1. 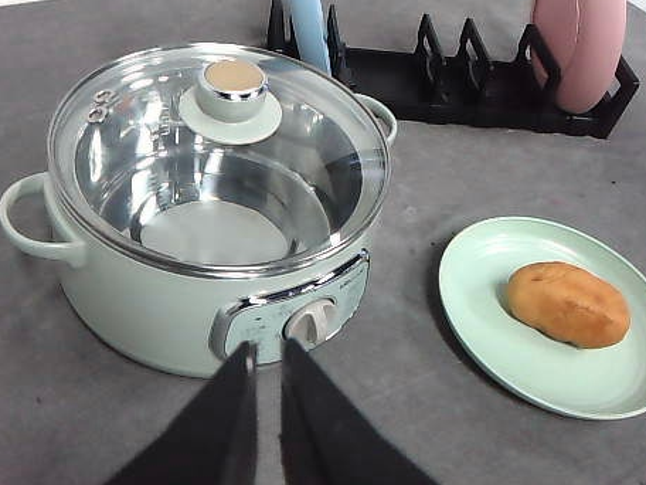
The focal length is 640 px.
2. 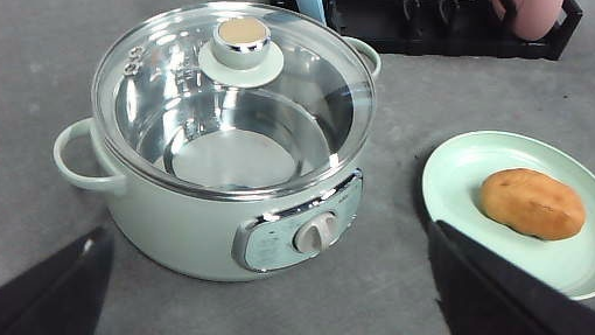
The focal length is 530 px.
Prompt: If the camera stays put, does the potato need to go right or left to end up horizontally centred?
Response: Left.

